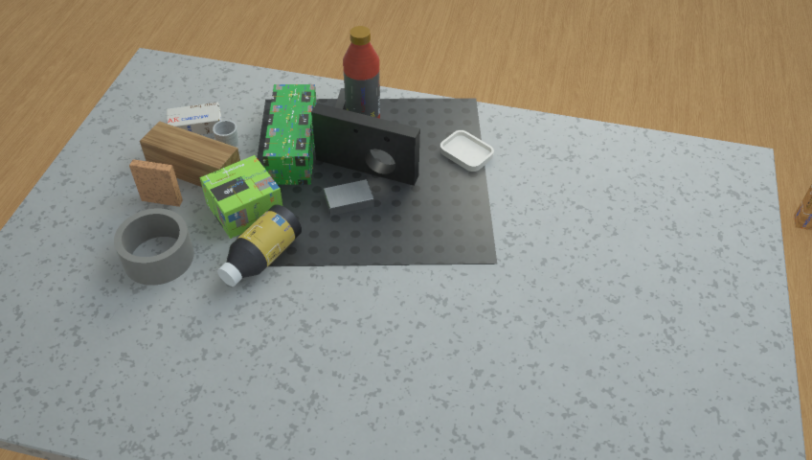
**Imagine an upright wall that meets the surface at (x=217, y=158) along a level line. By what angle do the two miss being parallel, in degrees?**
90

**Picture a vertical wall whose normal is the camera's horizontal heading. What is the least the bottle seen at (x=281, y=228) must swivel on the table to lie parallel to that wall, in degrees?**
56

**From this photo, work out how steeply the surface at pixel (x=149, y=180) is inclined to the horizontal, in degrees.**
90

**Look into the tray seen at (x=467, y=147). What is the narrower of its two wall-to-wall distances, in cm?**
4.9

